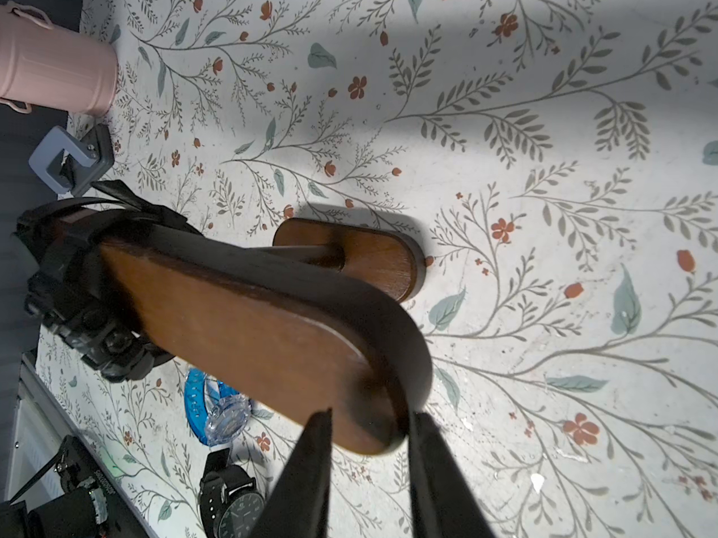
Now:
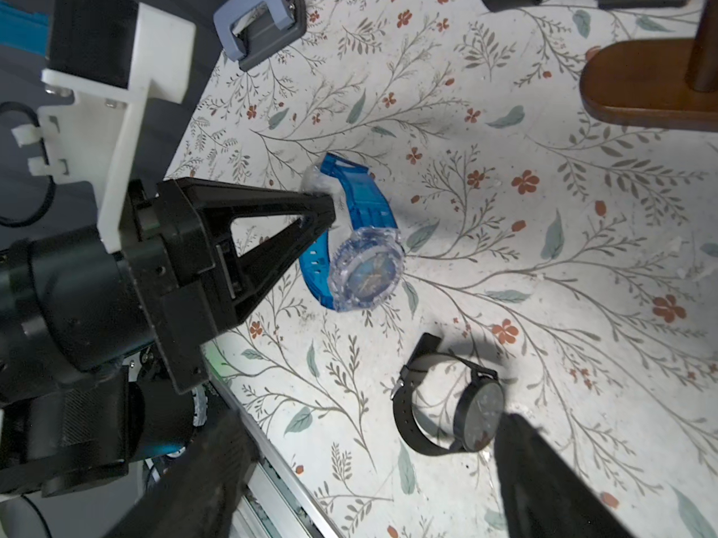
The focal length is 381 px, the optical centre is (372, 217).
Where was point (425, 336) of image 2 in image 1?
[215, 453]
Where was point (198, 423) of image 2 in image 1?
[100, 520]
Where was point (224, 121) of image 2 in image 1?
hidden
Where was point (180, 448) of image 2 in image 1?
out of view
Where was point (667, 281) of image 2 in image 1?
hidden
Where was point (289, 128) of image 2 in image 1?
hidden
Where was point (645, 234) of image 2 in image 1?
hidden
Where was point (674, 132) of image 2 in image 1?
hidden
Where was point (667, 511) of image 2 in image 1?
out of view
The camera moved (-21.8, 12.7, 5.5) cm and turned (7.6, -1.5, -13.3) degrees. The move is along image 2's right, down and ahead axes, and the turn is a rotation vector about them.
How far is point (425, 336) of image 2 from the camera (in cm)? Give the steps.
Same point in image 1: (215, 453)
Lens distortion: small, but non-square pixels can throw off triangulation
Estimated depth ≈ 26.1 cm
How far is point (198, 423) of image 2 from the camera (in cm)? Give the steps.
Same point in image 1: (100, 520)
Lens distortion: small, but non-square pixels can throw off triangulation
Estimated depth ≈ 35.8 cm
